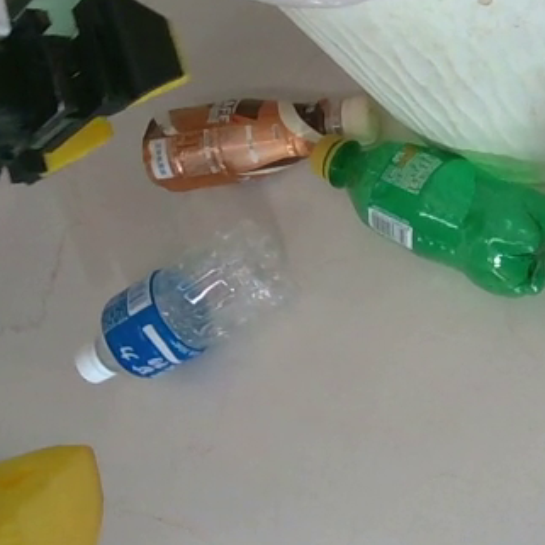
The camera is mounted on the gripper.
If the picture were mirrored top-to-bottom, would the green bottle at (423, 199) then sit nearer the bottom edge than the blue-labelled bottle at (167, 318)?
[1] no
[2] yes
2
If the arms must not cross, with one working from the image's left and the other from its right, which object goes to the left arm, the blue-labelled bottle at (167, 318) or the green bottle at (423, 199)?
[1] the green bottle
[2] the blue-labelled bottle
2
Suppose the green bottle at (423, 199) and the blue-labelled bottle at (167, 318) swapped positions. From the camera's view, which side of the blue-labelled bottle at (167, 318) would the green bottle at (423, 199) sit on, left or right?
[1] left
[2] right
1
